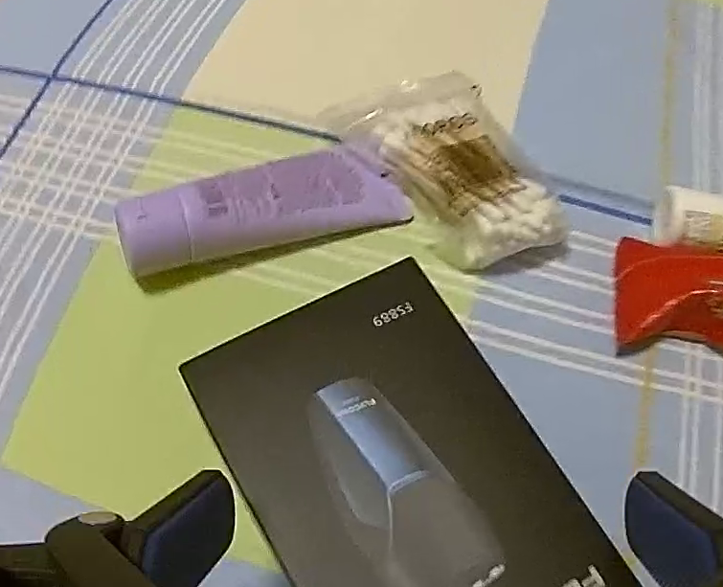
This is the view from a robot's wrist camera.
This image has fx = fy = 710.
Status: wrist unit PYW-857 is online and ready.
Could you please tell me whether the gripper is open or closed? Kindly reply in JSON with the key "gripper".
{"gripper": "open"}
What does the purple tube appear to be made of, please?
It appears to be made of soft plastic.
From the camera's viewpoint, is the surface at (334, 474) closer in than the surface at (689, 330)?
Yes
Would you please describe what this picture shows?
The picture shows a gripper above a colorful patterned surface holding a dark product box, a purple tube, a clear bag of cotton swabs, a red packet and a partly visible white item.
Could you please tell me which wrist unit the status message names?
Wrist unit PYW-857.
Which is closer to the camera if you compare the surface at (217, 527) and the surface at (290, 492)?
The surface at (217, 527)
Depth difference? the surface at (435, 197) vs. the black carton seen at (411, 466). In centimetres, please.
~8.2 centimetres
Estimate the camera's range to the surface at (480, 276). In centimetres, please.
~26.9 centimetres
